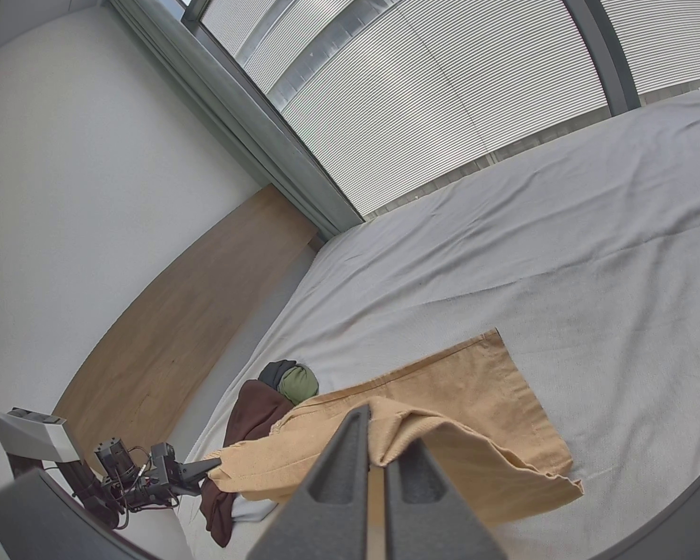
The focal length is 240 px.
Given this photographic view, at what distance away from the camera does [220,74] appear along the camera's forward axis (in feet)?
2.98

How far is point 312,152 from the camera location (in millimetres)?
1220

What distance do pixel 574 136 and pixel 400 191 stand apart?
2.627 ft

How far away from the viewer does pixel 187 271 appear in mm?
914

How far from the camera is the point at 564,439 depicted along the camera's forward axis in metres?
0.18

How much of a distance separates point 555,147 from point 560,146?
23mm

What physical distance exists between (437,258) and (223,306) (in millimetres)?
862

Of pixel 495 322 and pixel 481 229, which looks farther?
pixel 481 229

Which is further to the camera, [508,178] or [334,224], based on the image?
[334,224]

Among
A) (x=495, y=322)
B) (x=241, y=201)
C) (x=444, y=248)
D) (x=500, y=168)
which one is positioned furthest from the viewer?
(x=241, y=201)

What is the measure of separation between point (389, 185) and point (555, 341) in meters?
1.08

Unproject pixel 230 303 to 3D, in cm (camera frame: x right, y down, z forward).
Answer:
(-51.1, 9.8, 100.4)

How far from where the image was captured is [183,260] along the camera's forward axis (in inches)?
35.96

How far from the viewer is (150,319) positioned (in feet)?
2.54

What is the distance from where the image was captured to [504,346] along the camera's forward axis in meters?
0.31

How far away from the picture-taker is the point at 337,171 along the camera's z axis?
1.24 m

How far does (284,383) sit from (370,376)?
8.97 inches

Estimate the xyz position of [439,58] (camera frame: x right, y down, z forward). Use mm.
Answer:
(327, -869, 713)

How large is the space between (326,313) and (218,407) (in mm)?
534

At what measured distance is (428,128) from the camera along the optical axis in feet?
3.02

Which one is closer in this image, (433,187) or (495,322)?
(495,322)

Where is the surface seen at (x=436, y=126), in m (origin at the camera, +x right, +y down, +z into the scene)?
(0.356, -0.659, 0.903)

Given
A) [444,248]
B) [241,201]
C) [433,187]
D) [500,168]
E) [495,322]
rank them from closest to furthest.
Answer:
[495,322], [444,248], [500,168], [433,187], [241,201]
